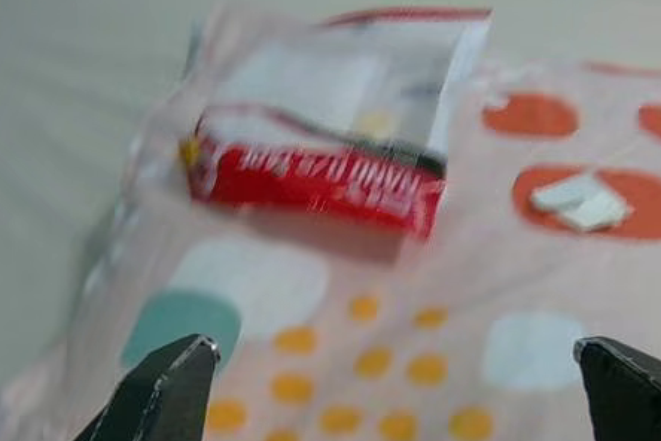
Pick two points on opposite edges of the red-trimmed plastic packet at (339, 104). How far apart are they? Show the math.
Actual span ≈ 12.1 cm
Endpoints: (219, 84), (448, 123)
Span in the image = √((448 - 219)² + (123 - 84)²) = 232 px
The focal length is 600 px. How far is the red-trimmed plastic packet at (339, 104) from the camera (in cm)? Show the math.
Depth = focal length · actual span / span in the image = 600 · 12.1 / 232 = 31.3 cm
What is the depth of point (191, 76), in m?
0.36
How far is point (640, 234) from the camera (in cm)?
26.9
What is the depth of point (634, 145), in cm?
30.7
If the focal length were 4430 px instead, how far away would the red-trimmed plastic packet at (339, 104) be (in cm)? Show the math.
Depth = focal length · actual span / span in the image = 4430 · 12.1 / 232 = 231.0 cm
